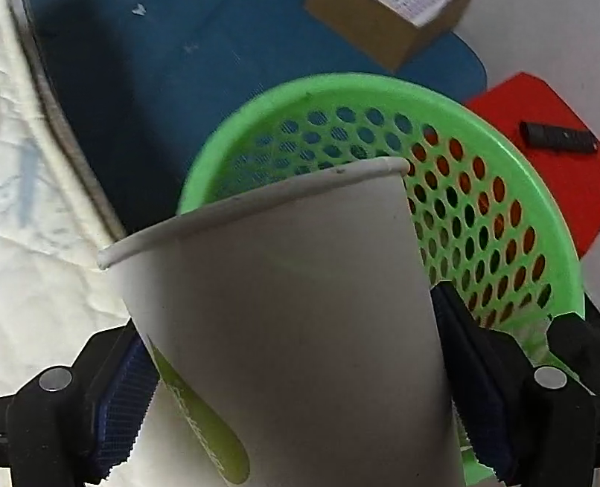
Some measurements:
<question>How far away does the white paper cup at (293, 366) sit from the point where this was shot?
a) 82 mm
b) 26 mm
c) 46 mm
d) 147 mm</question>
<answer>a) 82 mm</answer>
<question>So which is further, the surface at (138, 404) or the surface at (472, 274)?
a) the surface at (472, 274)
b) the surface at (138, 404)</question>
<answer>a) the surface at (472, 274)</answer>
<question>What is the distance between the camera and the surface at (307, 338)?
a) 121 mm
b) 82 mm</question>
<answer>b) 82 mm</answer>
<question>Give me the depth of the surface at (70, 97).
a) 400 mm
b) 564 mm
c) 796 mm
d) 283 mm</question>
<answer>b) 564 mm</answer>
<question>How far off is the surface at (58, 296) from whoever took this picture?
a) 170 mm
b) 82 mm
c) 39 mm
d) 353 mm</question>
<answer>a) 170 mm</answer>
<question>Straight-line distance, the surface at (472, 274) to the white paper cup at (293, 366)?
a) 152 mm
b) 329 mm</question>
<answer>b) 329 mm</answer>
